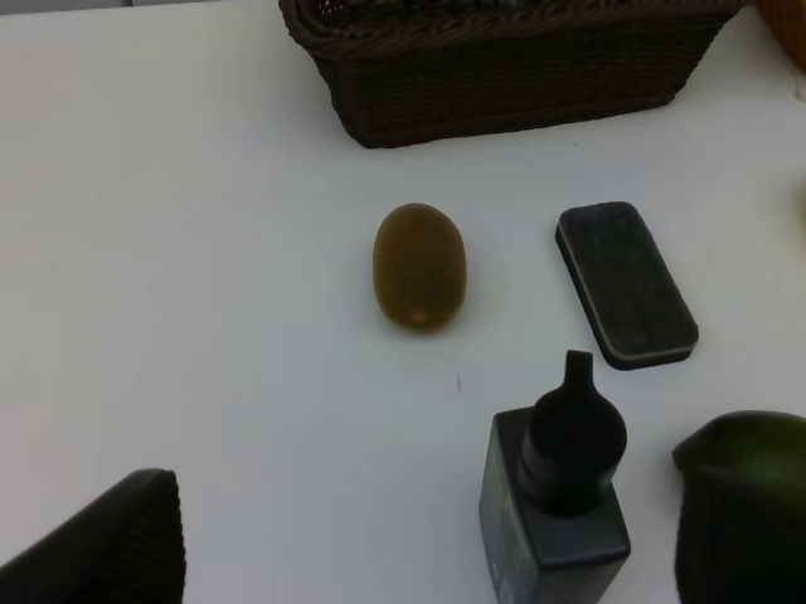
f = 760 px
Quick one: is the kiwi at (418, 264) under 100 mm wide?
yes
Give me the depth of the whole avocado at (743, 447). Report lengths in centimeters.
35.2 cm
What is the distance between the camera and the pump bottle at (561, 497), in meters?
0.267 m
